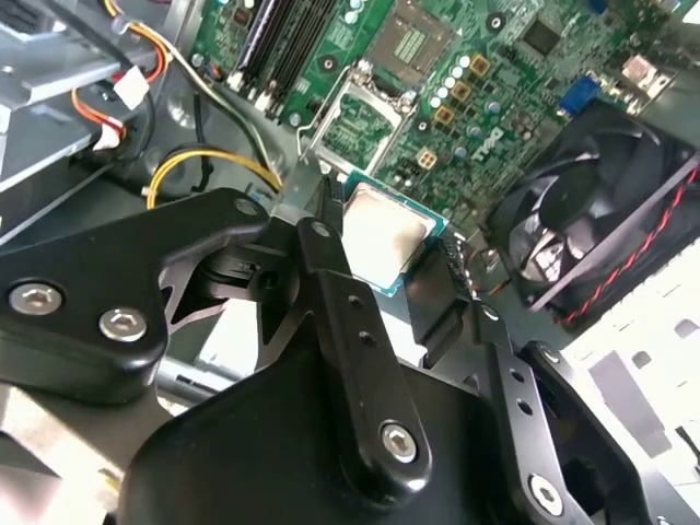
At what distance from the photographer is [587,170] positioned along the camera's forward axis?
0.215 metres

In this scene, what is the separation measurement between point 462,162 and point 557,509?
27.3cm

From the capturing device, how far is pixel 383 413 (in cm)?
6.5

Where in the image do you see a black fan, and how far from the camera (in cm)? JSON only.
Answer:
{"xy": [591, 231], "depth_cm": 20.2}

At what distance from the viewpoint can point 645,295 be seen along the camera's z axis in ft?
0.581

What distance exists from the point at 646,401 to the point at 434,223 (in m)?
0.272

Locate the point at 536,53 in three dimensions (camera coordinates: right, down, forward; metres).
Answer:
(0.118, -0.130, 0.270)

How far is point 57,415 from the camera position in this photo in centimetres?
5.8

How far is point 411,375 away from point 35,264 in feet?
0.222

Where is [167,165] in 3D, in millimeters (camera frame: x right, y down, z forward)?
(-110, -57, 262)

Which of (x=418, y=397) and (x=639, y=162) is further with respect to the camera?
(x=639, y=162)

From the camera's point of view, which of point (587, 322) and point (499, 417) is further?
point (587, 322)

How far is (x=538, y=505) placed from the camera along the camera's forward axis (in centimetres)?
6.4

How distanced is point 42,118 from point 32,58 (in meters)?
0.067

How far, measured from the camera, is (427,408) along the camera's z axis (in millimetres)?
80

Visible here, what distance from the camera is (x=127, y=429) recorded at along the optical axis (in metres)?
0.060

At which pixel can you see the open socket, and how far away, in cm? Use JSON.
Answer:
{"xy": [365, 120], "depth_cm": 29.9}

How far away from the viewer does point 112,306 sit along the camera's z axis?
0.064 meters

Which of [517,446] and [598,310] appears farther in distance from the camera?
[598,310]

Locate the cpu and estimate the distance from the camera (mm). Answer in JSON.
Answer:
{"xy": [382, 235], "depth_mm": 149}
